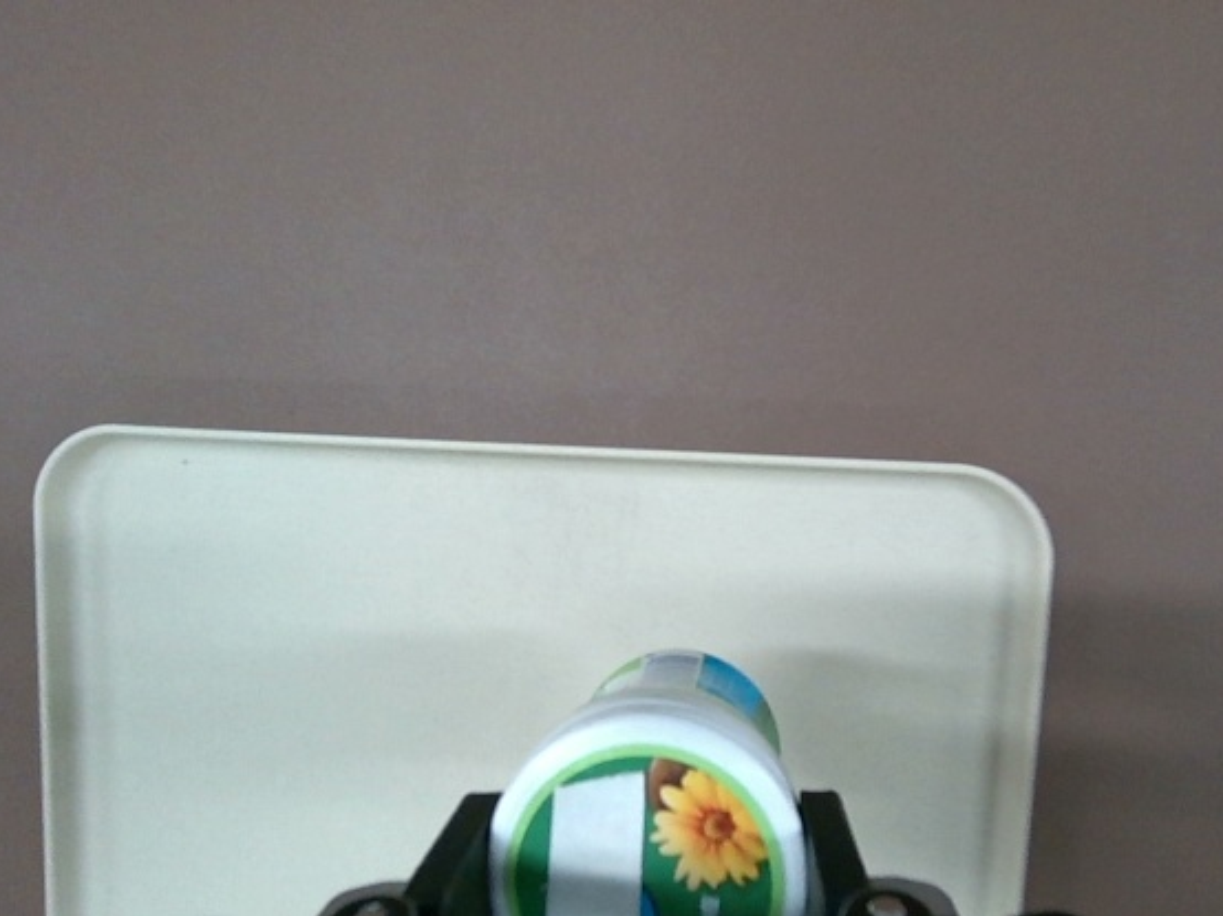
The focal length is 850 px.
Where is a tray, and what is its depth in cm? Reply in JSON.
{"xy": [312, 638], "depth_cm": 33.8}
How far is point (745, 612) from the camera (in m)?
0.32
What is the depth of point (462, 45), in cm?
31.4
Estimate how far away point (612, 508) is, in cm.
32.2
